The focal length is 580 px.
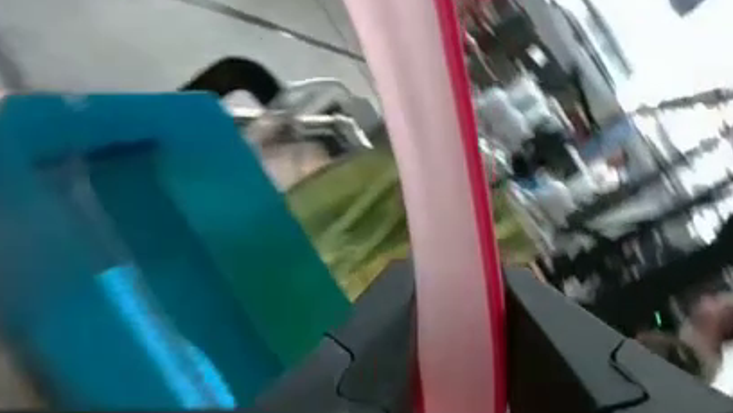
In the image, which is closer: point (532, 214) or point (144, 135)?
point (144, 135)

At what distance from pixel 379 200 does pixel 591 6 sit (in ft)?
15.323

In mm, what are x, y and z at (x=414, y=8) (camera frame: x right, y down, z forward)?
(6, -24, 70)

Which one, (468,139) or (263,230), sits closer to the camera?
(468,139)

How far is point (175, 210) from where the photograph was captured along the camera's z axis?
0.417 meters

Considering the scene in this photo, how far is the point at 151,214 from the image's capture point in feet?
1.285

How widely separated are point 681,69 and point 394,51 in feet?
14.917

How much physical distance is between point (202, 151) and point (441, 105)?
0.365 metres

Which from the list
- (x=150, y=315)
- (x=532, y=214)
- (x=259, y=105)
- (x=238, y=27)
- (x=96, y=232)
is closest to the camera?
(x=150, y=315)

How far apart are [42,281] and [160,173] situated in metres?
0.184

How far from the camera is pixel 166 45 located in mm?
2337

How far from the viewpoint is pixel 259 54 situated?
122.82 inches

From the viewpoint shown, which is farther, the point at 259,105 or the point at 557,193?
the point at 259,105

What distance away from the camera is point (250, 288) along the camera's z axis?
0.425 meters

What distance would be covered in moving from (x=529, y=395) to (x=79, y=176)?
0.336 metres

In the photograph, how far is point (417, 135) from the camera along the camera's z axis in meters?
0.076

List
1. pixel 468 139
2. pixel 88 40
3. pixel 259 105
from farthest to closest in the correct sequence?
pixel 88 40, pixel 259 105, pixel 468 139

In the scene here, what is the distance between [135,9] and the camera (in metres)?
2.276

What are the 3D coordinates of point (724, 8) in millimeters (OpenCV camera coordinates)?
(2334, -1295, 3572)

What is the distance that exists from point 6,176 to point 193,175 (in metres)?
0.183

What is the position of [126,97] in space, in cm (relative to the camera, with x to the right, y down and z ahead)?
(-12.7, -5.8, 31.8)

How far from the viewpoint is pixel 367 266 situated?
0.455 m

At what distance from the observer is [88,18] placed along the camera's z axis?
1.986 meters
